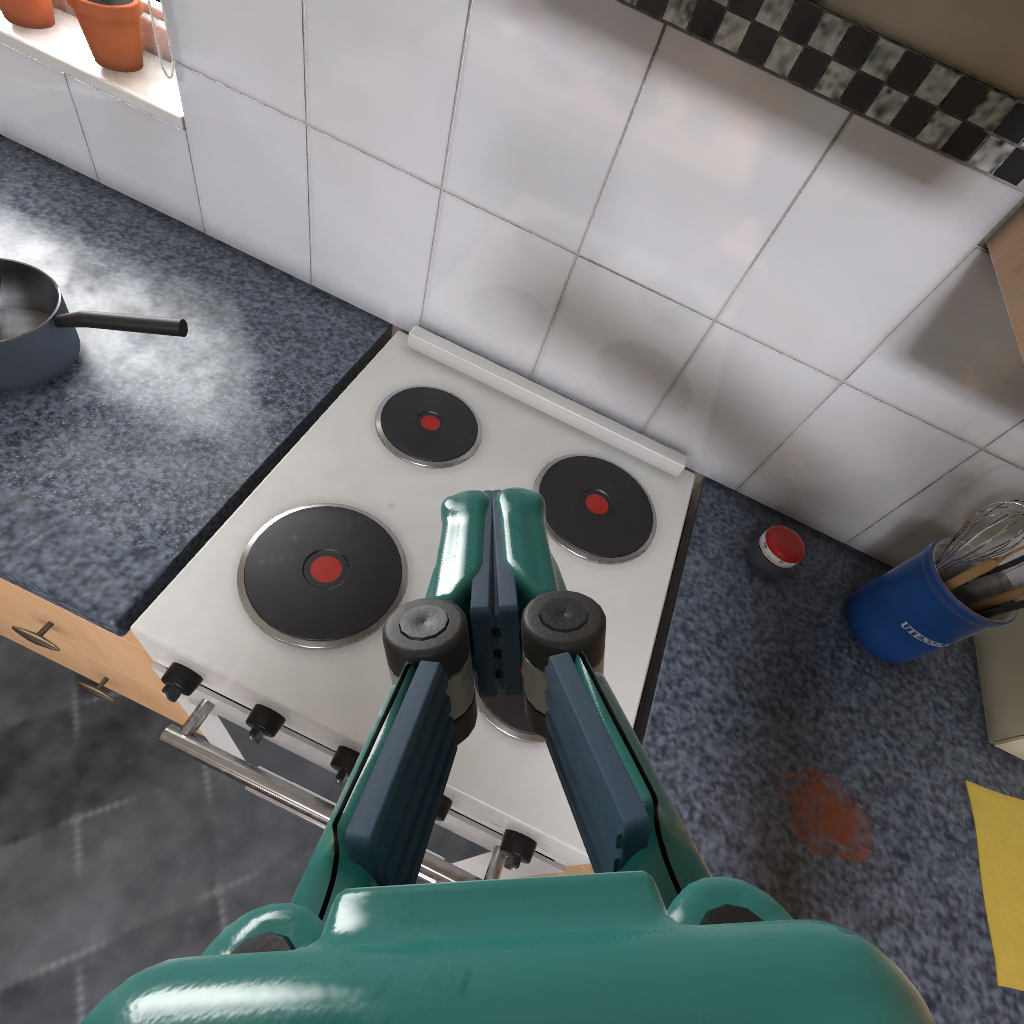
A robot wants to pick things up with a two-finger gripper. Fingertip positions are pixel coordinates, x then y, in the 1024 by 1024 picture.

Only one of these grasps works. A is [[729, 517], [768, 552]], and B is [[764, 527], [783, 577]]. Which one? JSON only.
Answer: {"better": "B", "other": "finger_hits_object"}

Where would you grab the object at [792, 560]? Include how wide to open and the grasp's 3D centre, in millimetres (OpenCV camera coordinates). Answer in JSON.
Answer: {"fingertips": [[755, 531], [795, 573]], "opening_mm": 81, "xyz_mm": [391, 59, 855]}

